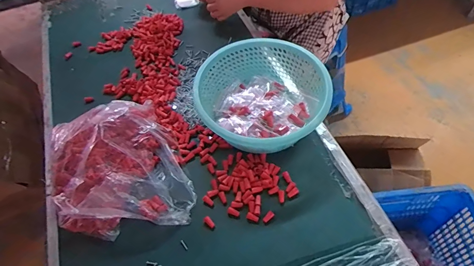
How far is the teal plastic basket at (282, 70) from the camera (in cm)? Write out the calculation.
Edge pixels: (193, 95), (332, 95)
Physical size ≈ 30.0 cm
Size in the image = 332 - 193 = 139 px
Focal length ≈ 330 px
Depth = focal length · physical size / size in the image = 330 · 30.0 / 139 = 71.2 cm
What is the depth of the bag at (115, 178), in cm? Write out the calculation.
Edge pixels: (52, 194), (196, 194)
Physical size ≈ 29.3 cm
Size in the image = 196 - 52 = 144 px
Depth = focal length · physical size / size in the image = 330 · 29.3 / 144 = 67.1 cm
